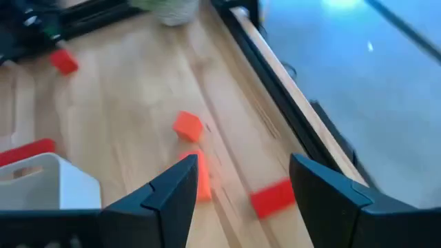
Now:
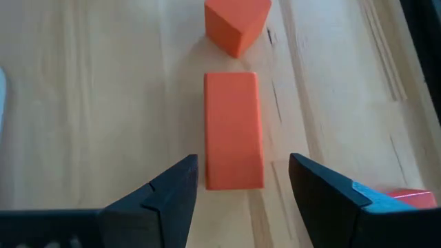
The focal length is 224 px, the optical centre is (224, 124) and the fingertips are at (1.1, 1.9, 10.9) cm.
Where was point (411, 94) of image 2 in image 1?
[282, 132]
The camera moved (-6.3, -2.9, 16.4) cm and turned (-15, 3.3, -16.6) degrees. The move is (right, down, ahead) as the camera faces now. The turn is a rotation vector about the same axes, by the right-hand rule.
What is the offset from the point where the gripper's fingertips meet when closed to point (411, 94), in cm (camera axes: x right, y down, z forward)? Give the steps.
Match in image 1: (282, 132)
Lens distortion: small
With the camera's turn undone = (282, 132) rotated by (15, -3.3, 16.6) degrees = (273, 88)
Disparity in x = 273 - 411 = -138 px
Pixels from centre = 273 - 224 = 49 px
Depth = (focal length * move right - pixels from centre * move ahead) / disparity = (224 * (-6.3) - 49 * 16.4) / (-138) = (-1411.2 - 803.6) / (-138) = -2214.8 / (-138) = 16.0 cm
Right of the camera ≈ 13.5 cm
Down from the camera ≈ -2.2 cm
Offset = (right, down, depth) - fingertips = (13.5, -2.2, 16.0) - (1.1, 1.9, 10.9) = (12.4, -4.1, 5.1) cm
Between the fingers? no
